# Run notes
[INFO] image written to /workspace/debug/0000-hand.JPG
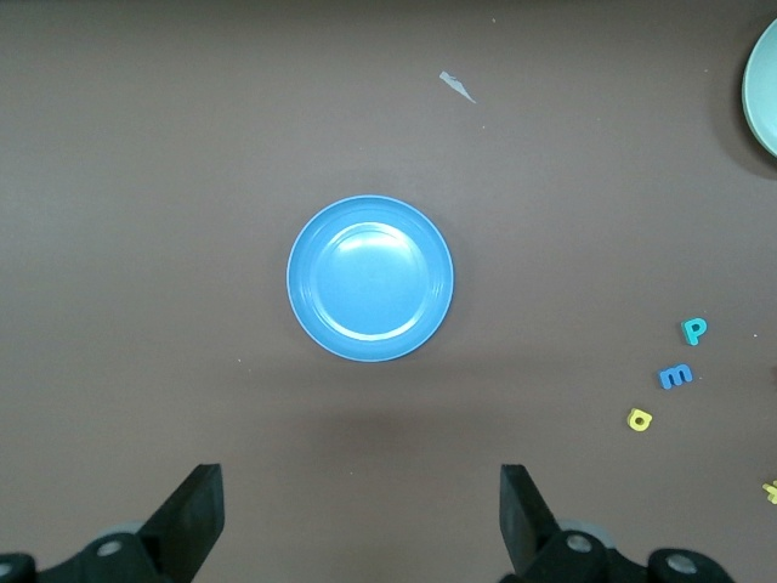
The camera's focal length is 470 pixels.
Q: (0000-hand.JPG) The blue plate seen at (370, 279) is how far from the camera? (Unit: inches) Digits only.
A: 22.7
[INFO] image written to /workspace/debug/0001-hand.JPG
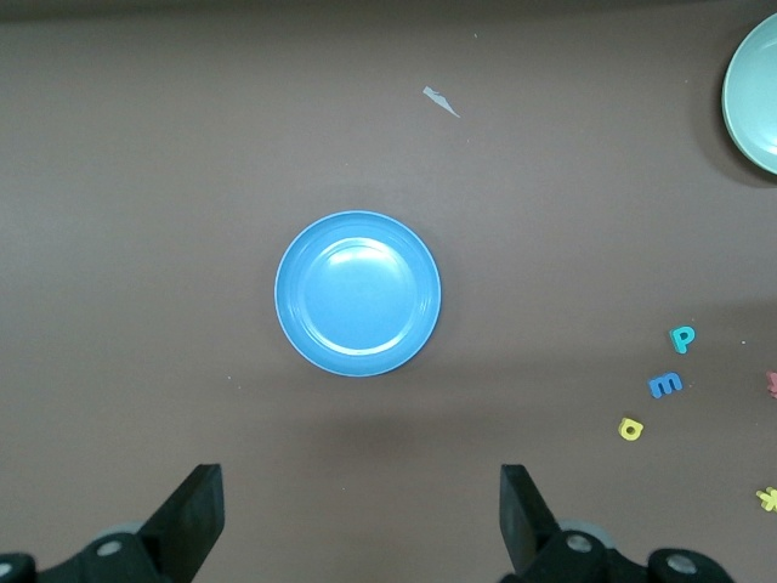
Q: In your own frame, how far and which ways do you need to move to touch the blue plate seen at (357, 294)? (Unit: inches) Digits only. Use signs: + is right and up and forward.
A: (-1.3, 1.1, 16.4)
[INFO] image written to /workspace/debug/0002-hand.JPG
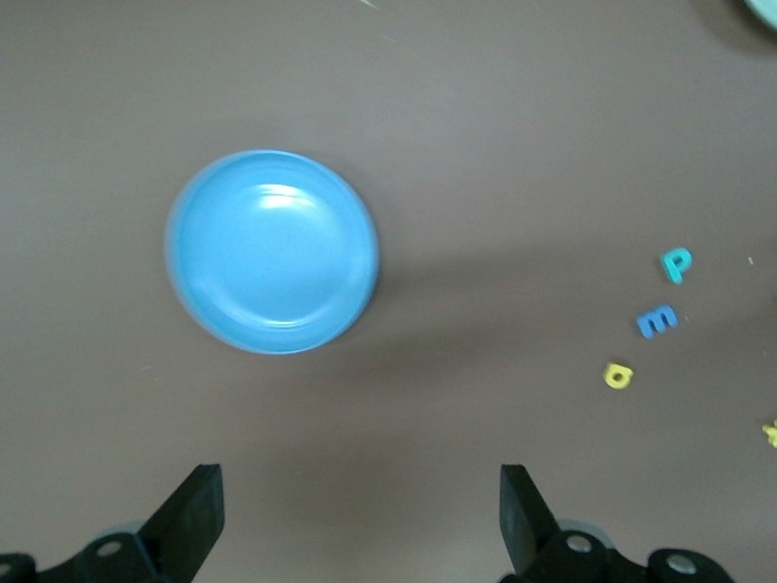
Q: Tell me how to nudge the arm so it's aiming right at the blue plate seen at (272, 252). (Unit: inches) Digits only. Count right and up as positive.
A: (-4.3, 3.1)
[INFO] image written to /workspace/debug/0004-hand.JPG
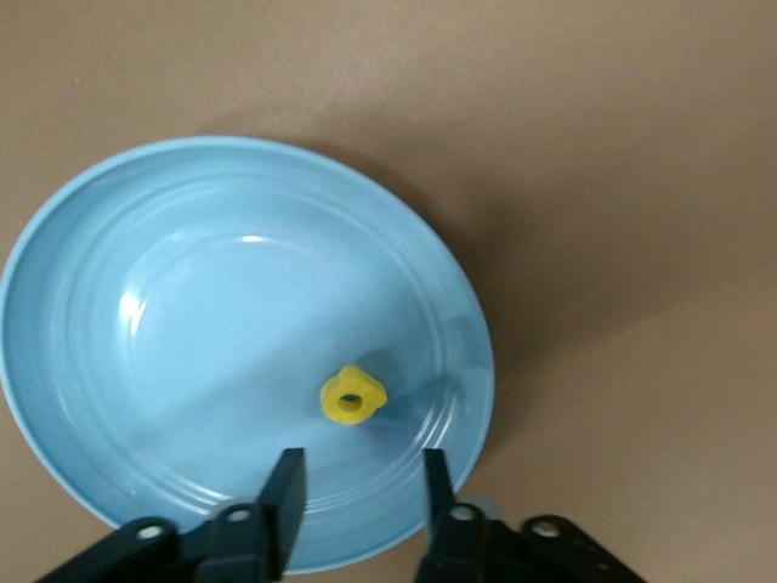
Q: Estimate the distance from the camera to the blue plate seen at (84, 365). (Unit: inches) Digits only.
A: 7.8
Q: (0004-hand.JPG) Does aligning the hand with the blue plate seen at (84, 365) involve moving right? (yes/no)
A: no
